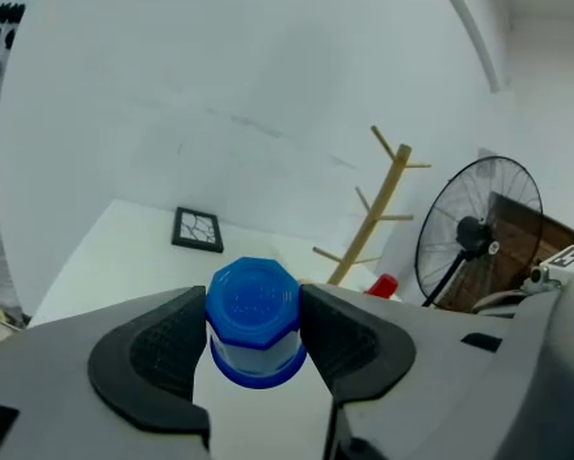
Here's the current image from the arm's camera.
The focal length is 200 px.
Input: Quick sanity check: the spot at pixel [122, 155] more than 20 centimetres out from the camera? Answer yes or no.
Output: Yes
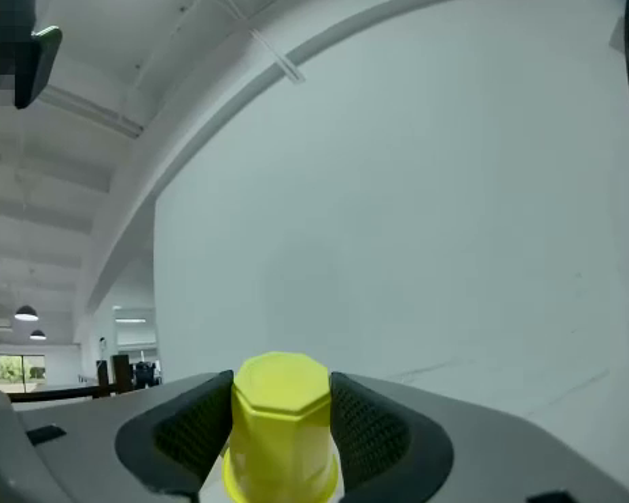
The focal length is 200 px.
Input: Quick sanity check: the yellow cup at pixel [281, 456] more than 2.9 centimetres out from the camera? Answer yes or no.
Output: Yes
